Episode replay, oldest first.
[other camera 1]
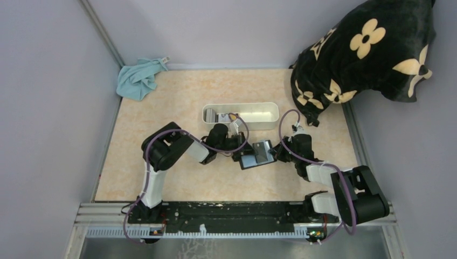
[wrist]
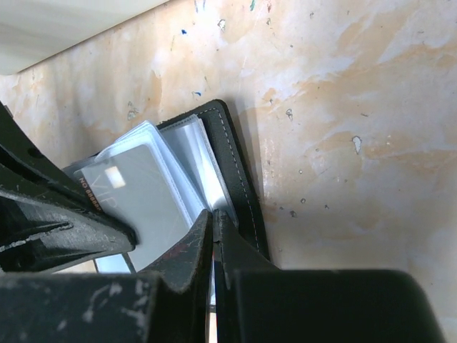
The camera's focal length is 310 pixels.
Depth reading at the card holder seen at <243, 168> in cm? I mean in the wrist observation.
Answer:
14.2
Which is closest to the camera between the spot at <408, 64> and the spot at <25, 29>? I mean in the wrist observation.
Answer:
spot at <408, 64>
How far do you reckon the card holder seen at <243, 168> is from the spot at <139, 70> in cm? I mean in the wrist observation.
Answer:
9.7
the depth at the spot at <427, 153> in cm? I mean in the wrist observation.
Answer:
10.2
